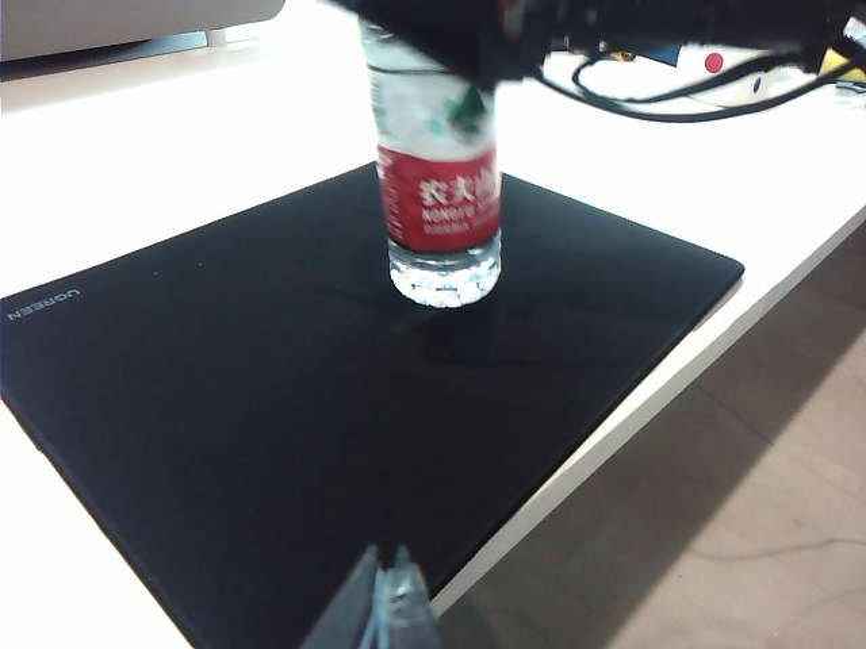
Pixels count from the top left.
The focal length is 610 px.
Question: Distance of the bottle at [440, 181] from the gripper fingertips in millimeters? A rough figure will do. Number only.
Answer: 215

